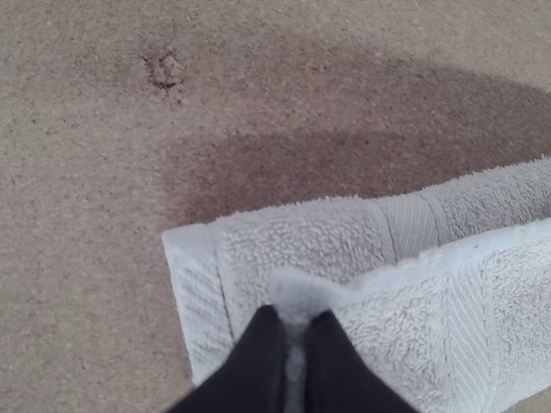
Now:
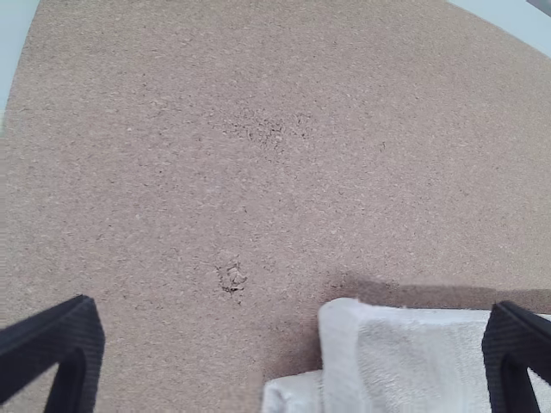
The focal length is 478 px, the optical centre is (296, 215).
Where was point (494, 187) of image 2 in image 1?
out of view
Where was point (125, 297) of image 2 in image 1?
[33, 122]
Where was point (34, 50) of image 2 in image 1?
out of view
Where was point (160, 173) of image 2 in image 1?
out of view
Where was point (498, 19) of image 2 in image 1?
out of view
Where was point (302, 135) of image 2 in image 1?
out of view
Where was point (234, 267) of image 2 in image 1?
[169, 55]
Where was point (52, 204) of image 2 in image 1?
out of view
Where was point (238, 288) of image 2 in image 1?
[177, 82]
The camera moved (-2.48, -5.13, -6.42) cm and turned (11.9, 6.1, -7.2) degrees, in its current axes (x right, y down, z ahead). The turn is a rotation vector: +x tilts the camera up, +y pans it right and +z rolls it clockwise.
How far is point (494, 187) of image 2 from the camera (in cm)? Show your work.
In image 1: out of view, so can't triangulate
Depth ~ 27.1 cm
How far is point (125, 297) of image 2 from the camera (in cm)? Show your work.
In image 1: (33, 122)
Lens distortion: too large to triangulate
Depth ~ 19.2 cm
